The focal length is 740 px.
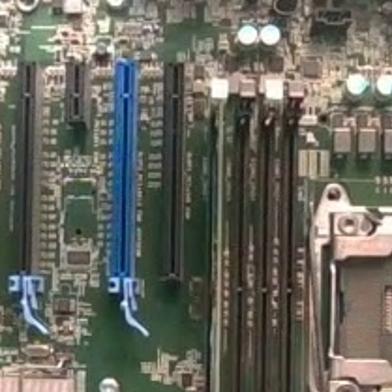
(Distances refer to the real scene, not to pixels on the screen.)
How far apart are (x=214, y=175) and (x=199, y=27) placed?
0.069 meters

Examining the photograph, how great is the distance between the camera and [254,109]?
31.4cm

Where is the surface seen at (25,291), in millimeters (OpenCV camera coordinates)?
(-69, 39, 294)

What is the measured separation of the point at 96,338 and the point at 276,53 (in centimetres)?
14.4

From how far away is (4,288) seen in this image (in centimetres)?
31.0

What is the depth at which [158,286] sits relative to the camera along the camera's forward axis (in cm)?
31.1

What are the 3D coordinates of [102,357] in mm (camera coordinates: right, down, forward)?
(-40, 68, 306)

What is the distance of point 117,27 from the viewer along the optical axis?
1.077ft

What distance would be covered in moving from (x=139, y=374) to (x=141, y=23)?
0.150 metres

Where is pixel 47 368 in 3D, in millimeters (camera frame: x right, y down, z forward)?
(-62, 73, 302)

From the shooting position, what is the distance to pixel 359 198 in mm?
318

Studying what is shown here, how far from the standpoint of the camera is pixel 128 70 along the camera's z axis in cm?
31.6

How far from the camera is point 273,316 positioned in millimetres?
308

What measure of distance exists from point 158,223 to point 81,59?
0.079 metres

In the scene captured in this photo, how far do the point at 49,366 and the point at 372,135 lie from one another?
0.166 meters

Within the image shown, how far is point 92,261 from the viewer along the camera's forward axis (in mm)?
312

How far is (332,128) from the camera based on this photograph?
12.66 inches
